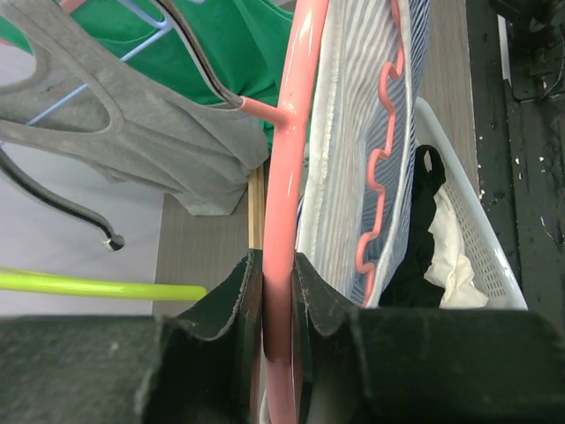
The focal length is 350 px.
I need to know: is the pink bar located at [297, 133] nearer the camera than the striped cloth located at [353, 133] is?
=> yes
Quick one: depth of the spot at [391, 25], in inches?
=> The camera is 7.0 in from the spot at [391, 25].
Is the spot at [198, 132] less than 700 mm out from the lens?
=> yes
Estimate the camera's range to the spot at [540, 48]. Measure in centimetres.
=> Close to 49.9 cm.
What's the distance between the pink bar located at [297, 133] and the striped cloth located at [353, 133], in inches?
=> approx 2.2 in
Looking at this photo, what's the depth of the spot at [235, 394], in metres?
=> Close to 0.064 m.
